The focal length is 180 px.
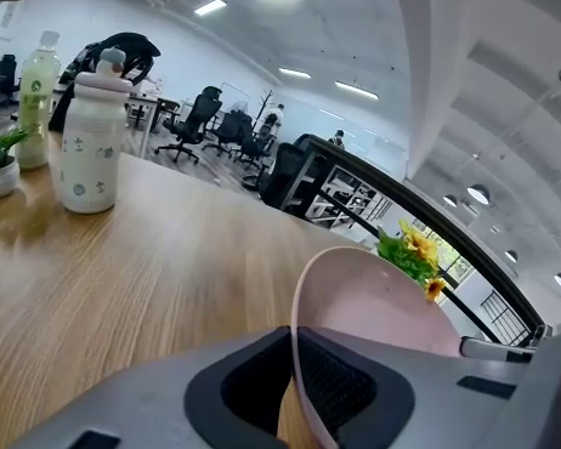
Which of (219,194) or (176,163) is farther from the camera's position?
(176,163)

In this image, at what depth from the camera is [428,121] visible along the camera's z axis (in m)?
2.222

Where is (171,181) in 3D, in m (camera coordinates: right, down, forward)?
(-0.226, -0.092, 0.351)

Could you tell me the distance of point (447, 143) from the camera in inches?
139.37

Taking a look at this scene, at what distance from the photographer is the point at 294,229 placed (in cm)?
42.6

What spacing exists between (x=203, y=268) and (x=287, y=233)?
0.710 ft

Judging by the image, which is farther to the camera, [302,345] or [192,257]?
[192,257]

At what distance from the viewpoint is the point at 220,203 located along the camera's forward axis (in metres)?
0.371

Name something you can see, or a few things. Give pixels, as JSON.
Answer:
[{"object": "green bottle", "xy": [39, 92]}]

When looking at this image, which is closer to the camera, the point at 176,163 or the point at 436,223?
the point at 436,223

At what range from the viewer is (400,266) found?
0.880 ft

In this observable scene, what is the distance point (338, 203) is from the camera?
90.5 cm

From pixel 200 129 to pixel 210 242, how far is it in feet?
9.187

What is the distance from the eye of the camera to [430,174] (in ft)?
15.396

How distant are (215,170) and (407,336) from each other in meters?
3.071

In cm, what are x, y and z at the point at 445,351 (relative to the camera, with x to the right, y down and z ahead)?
(18.4, 14.0, 13.3)

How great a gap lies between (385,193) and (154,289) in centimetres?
86.6

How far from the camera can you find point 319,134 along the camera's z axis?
205.64 inches
